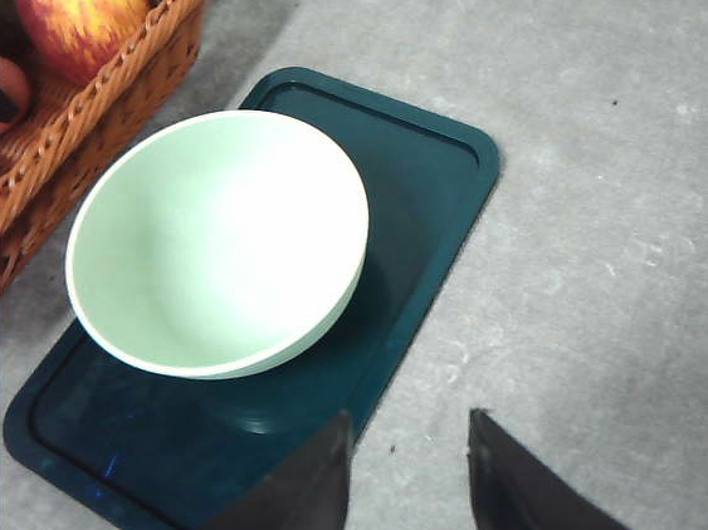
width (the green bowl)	13 centimeters.
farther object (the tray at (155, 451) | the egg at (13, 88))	The egg.
